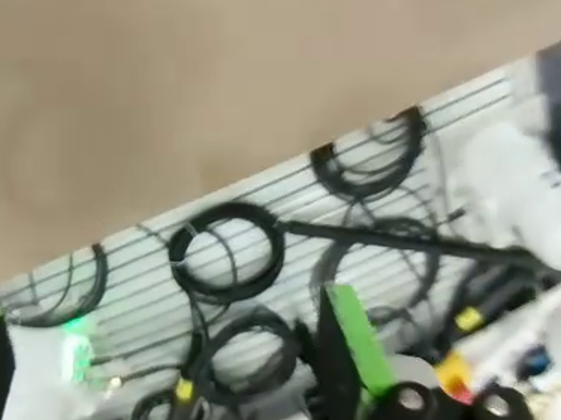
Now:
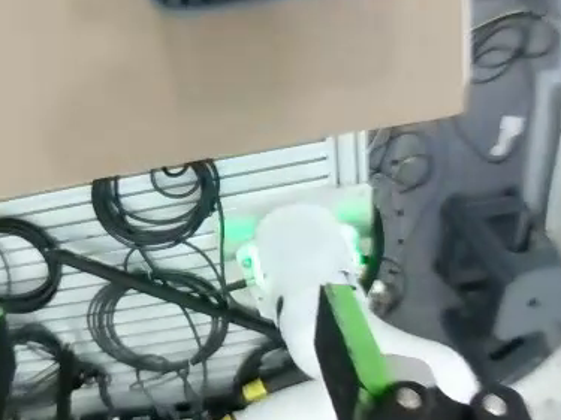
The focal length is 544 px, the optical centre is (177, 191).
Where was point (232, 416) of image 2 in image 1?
[454, 349]
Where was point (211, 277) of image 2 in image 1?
[424, 215]
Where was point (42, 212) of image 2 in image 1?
[261, 190]
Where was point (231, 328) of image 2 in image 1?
[443, 261]
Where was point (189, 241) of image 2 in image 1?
[403, 184]
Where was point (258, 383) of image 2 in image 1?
[470, 311]
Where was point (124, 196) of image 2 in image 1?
[342, 153]
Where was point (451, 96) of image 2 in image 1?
out of view
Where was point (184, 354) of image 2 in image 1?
[406, 299]
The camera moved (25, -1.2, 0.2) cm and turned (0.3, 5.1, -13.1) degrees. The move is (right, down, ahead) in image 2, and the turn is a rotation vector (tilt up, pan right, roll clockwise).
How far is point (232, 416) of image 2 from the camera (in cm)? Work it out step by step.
In image 1: (454, 349)
Lens distortion: too large to triangulate
Depth ≈ 92.3 cm
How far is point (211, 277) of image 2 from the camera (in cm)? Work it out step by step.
In image 1: (424, 215)
Lens distortion: too large to triangulate
Depth ≈ 84.6 cm
